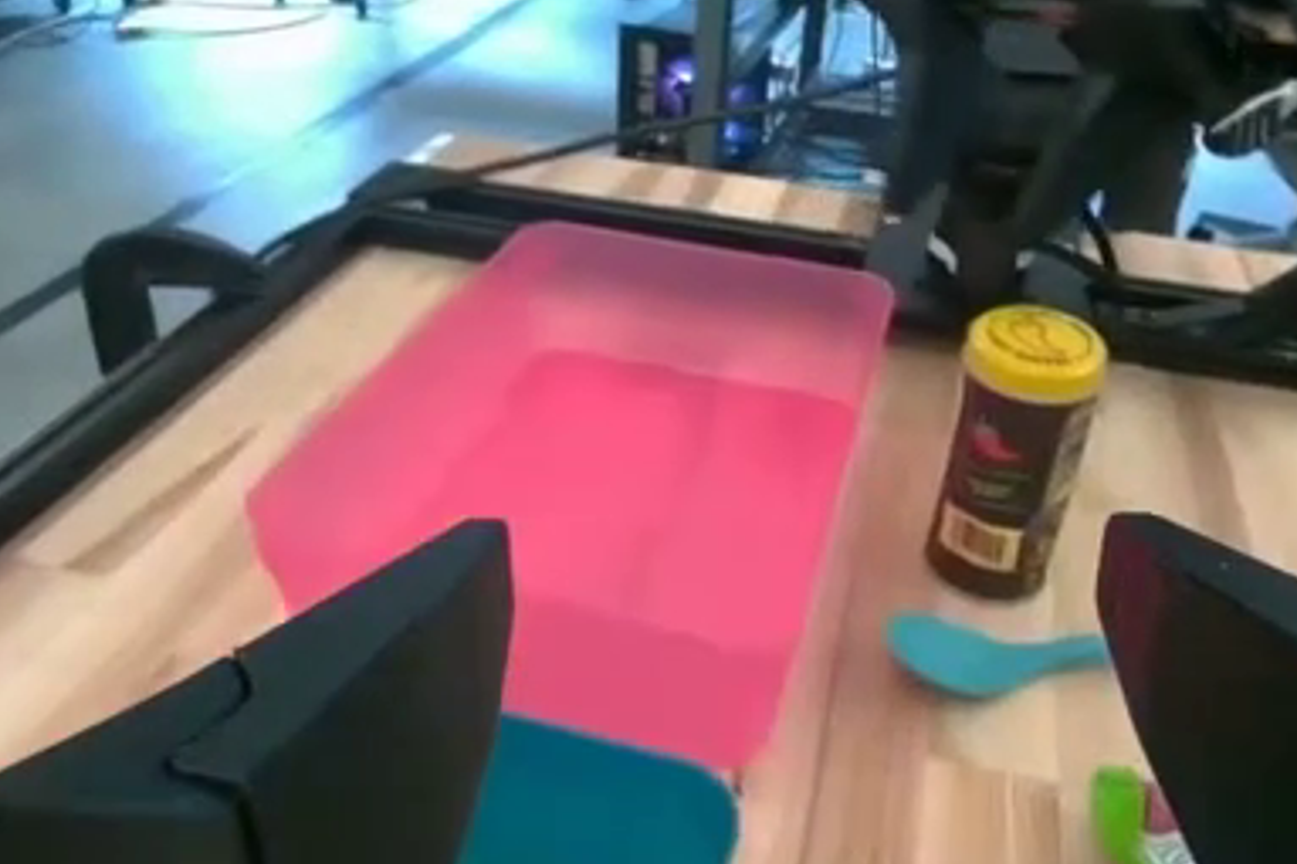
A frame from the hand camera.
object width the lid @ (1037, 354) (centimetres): 5.0
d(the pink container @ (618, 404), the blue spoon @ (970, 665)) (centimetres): 21.8
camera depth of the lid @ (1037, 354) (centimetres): 38.7
